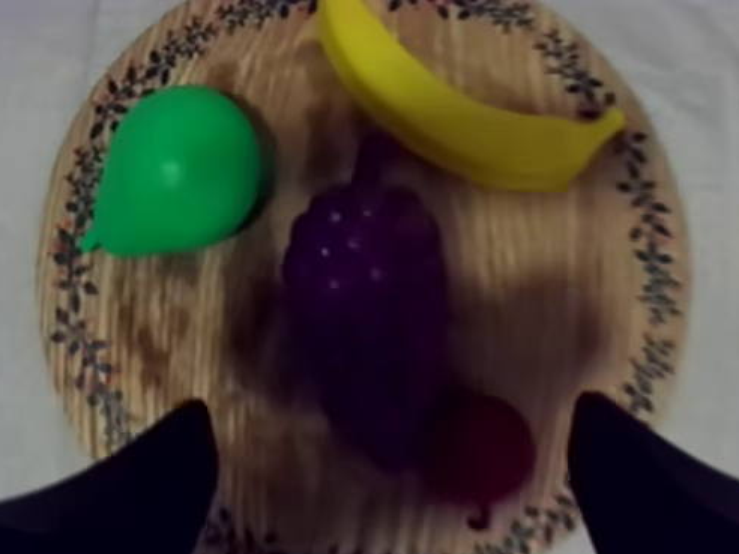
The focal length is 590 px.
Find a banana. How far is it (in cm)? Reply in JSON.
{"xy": [466, 111], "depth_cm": 22.4}
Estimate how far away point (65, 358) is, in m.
0.229
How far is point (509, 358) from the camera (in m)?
0.255
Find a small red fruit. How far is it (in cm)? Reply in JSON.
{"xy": [481, 446], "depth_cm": 21.5}
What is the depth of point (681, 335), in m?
0.253
